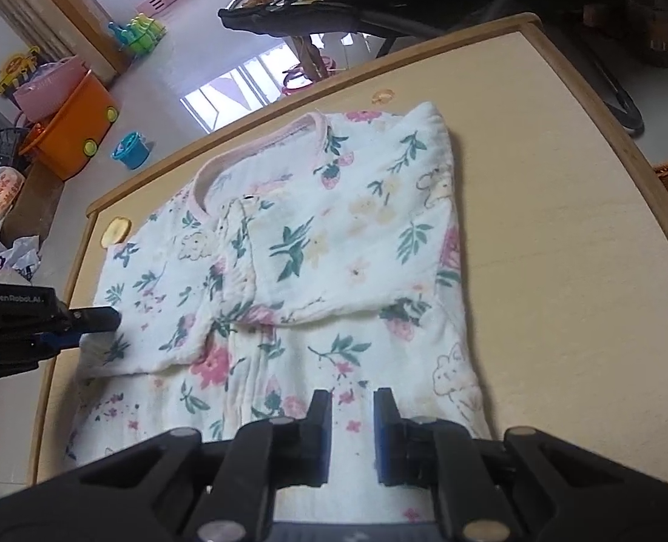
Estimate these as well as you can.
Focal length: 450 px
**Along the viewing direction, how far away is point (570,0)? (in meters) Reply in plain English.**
Looking through the camera, point (570,0) is about 0.946 m away.

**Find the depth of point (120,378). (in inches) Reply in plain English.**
Point (120,378) appears at a camera distance of 11.1 in.

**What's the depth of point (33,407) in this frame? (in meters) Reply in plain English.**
Seen from the camera, point (33,407) lies at a depth of 1.144 m.

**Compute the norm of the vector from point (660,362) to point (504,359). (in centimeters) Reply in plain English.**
Going straight from point (660,362) to point (504,359) covers 7.5 cm.

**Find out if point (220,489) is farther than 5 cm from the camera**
yes

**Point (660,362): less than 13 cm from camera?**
no

